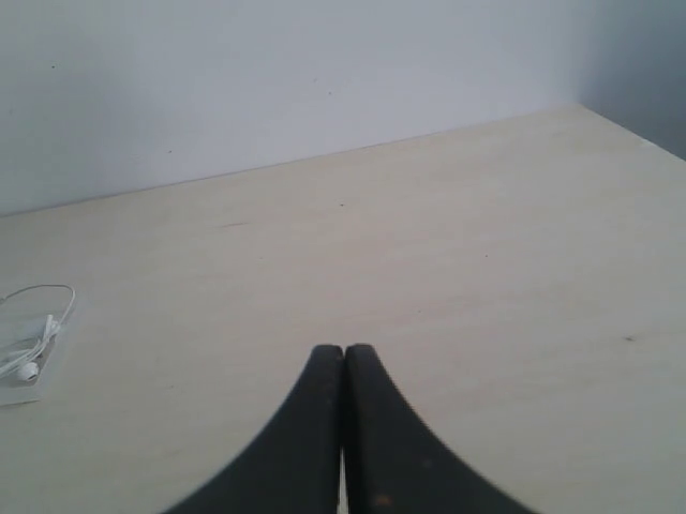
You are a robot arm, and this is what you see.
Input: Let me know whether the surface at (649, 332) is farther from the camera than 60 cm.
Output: no
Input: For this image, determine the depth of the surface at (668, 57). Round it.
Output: 70 cm
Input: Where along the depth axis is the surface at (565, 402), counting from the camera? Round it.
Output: 33 cm
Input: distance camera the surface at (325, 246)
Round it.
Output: 51 cm
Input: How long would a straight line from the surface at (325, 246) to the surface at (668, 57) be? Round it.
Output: 54 cm
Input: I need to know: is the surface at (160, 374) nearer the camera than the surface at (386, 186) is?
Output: yes
